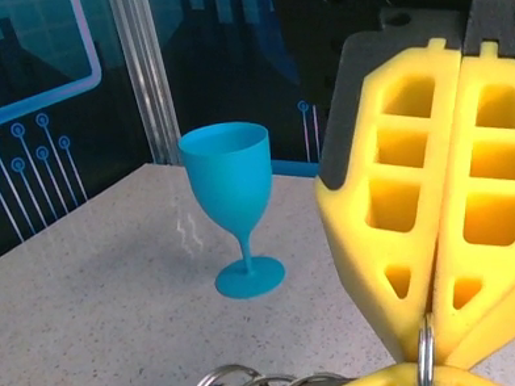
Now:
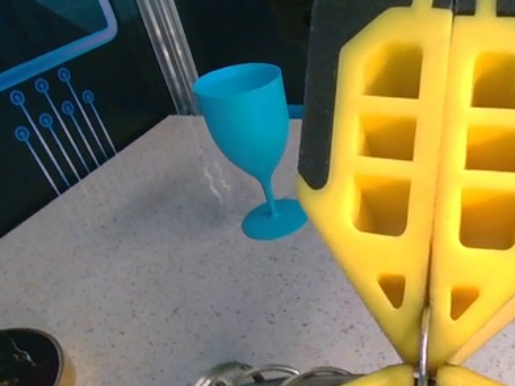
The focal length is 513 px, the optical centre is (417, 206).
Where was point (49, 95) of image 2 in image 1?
[24, 139]
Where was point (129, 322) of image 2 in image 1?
[89, 382]
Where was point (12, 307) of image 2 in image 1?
out of view
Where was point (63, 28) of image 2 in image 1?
[47, 74]
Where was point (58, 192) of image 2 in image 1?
[22, 238]
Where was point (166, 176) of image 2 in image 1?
[138, 227]
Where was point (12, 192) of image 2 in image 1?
out of view
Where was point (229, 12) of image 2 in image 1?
[215, 67]
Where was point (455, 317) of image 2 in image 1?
moved
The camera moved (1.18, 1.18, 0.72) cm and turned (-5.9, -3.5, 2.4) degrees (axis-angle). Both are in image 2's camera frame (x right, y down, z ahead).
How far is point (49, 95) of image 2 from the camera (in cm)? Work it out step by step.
Same point in image 1: (24, 139)
Lens distortion: too large to triangulate
Depth ≈ 64.8 cm
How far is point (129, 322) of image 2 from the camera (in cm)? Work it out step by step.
Same point in image 1: (89, 382)
Lens distortion: small
Without the rotation = (89, 382) rotated by (5.9, 3.5, -2.4) degrees = (146, 332)
Disparity in x = 146 − 129 = 17 px
Pixels from centre = 146 − 417 = -271 px
Depth = (focal length × move right − pixels from centre × move ahead) / disparity = (513 × 1.18 − (-271) × 0.72) / 17 = (605.34 − (-195.12)) / 17 = 800.46 / 17 = 47.1 cm
